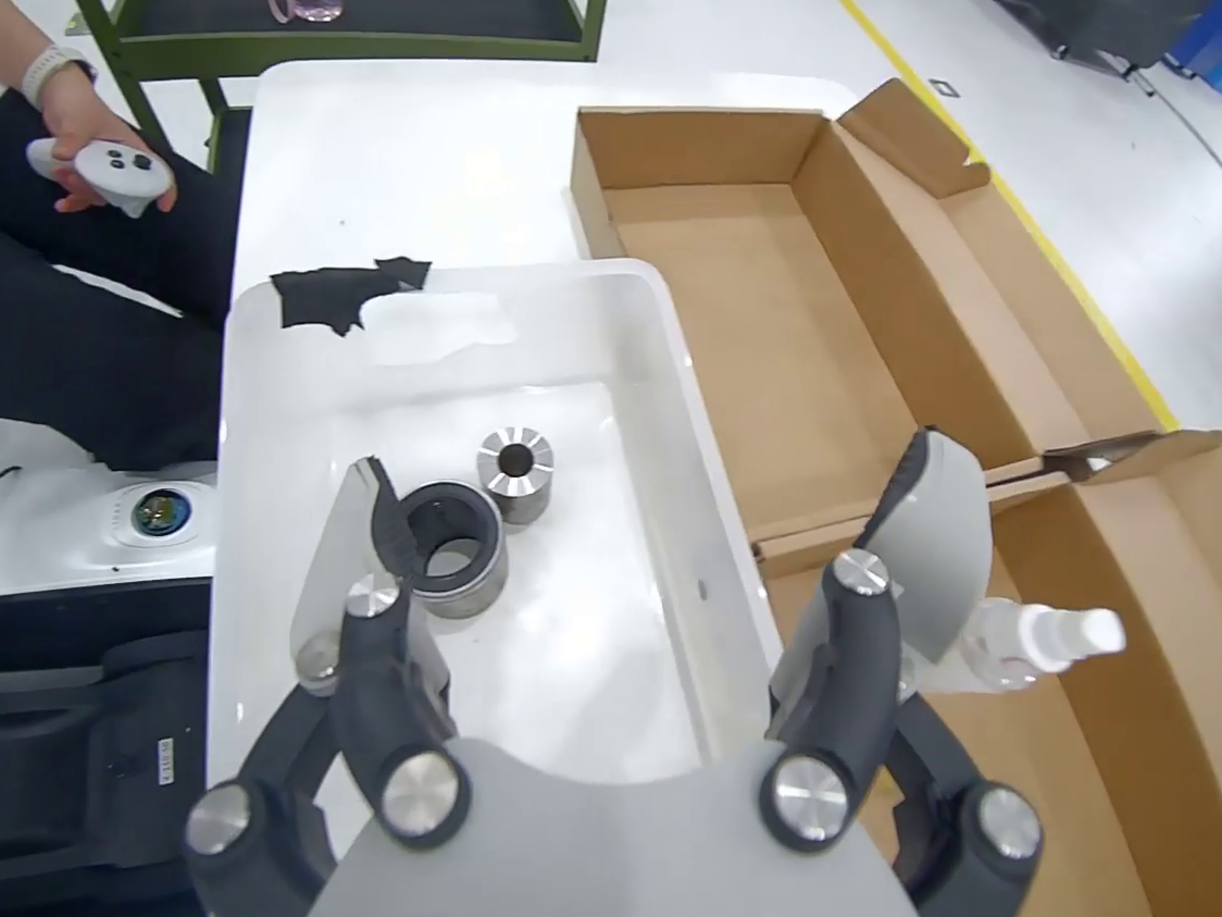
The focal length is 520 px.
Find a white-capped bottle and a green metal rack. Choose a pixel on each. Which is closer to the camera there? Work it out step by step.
White-capped bottle: pixel (1011, 644), depth ≈ 19.6 cm
Green metal rack: pixel (190, 14), depth ≈ 68.4 cm
Comparison: 19.6 < 68.4
Answer: white-capped bottle
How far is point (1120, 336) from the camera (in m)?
1.433
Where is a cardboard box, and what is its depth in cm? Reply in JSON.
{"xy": [857, 285], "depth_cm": 40.9}
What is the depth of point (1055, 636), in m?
0.183
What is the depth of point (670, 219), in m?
0.418
